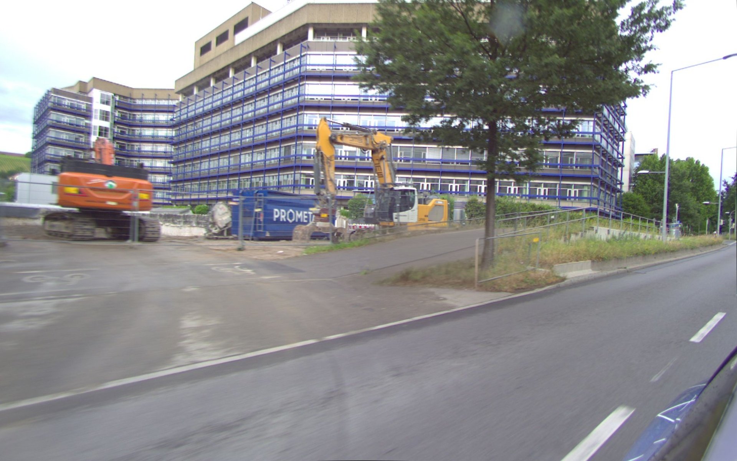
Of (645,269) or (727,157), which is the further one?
(727,157)

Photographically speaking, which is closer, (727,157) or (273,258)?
(273,258)

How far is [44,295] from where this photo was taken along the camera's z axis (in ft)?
19.9

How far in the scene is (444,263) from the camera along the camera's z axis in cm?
1081

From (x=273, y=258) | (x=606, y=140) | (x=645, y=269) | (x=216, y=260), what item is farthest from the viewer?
(x=606, y=140)

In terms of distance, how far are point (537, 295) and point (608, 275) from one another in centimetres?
544

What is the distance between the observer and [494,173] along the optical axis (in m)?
10.4

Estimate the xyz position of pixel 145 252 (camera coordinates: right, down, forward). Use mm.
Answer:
(-6766, 805, 11834)

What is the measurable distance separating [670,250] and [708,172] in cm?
8003

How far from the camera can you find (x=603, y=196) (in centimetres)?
5006

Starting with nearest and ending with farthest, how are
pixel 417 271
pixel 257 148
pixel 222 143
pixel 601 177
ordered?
pixel 417 271 < pixel 601 177 < pixel 257 148 < pixel 222 143

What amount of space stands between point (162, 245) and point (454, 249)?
11.0 m

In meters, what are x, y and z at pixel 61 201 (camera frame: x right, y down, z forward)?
(-10.51, -0.83, 13.26)

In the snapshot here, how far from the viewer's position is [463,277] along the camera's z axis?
29.6 feet

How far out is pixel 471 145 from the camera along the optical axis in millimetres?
11343

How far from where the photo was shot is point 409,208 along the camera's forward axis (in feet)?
62.9

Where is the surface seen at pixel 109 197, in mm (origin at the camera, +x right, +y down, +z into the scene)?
(-9151, -1000, 13706)

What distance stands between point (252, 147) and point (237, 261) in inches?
1953

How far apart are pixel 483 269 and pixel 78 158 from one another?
16552 millimetres

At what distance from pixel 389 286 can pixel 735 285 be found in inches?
383

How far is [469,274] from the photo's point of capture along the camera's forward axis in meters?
9.83

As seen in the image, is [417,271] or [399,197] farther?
[399,197]

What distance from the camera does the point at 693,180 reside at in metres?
71.7
